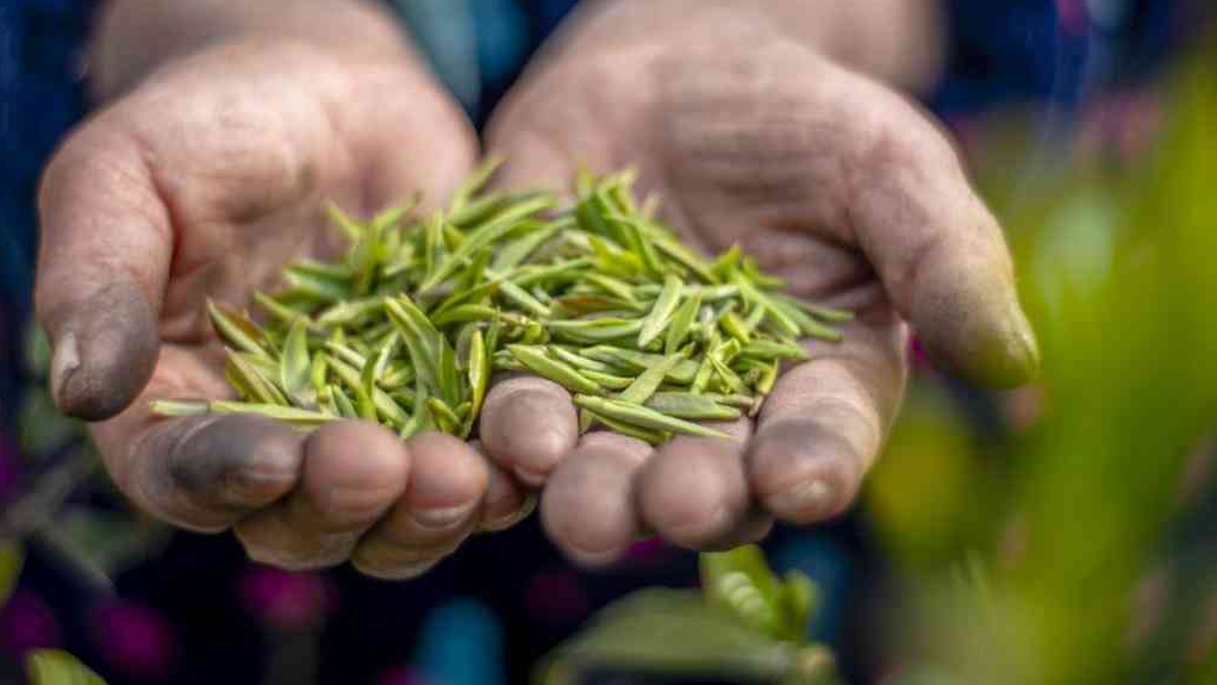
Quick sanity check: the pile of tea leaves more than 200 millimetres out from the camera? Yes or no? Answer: Yes.
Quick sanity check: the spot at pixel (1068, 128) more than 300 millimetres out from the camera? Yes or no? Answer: Yes.
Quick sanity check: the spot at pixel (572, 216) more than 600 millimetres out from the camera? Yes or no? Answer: No.
